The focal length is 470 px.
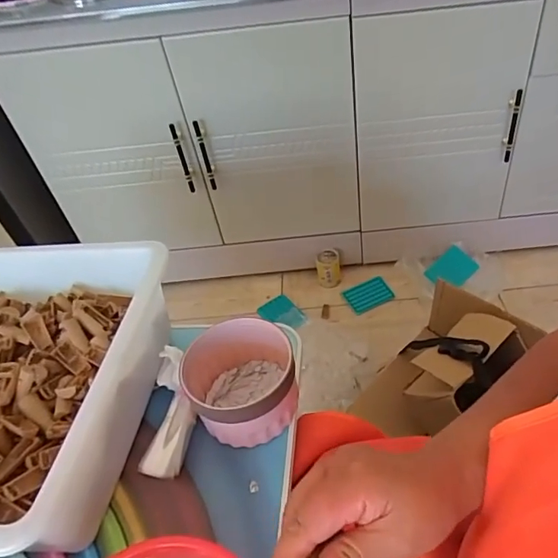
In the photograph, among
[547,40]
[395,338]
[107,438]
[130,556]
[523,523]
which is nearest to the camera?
[523,523]

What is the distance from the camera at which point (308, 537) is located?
0.880 feet

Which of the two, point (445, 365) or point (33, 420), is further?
point (445, 365)

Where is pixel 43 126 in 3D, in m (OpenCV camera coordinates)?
(-0.496, -0.329, 1.071)

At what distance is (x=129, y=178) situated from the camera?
3.790 ft

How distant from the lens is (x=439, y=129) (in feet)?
3.363

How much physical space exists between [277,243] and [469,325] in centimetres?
60.7

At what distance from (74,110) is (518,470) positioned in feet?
3.530

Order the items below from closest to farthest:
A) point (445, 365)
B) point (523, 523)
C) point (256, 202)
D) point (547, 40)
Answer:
point (523, 523)
point (445, 365)
point (547, 40)
point (256, 202)

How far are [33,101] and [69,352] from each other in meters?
0.728

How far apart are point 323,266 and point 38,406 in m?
0.868

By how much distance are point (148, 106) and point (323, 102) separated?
0.375 meters

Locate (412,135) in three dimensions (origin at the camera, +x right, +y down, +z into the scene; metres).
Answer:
(0.309, -0.330, 1.048)

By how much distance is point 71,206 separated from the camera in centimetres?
120.3

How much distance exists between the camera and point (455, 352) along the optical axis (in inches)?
30.69

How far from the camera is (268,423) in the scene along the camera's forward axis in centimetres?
48.2

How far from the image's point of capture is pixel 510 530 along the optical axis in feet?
0.846

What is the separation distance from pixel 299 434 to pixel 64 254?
0.344m

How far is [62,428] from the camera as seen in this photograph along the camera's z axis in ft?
1.541

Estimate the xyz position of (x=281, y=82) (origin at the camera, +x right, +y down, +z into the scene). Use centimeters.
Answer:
(1.1, -41.5, 99.5)

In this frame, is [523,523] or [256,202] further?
[256,202]

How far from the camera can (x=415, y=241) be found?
1.250m

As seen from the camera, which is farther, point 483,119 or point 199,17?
point 483,119
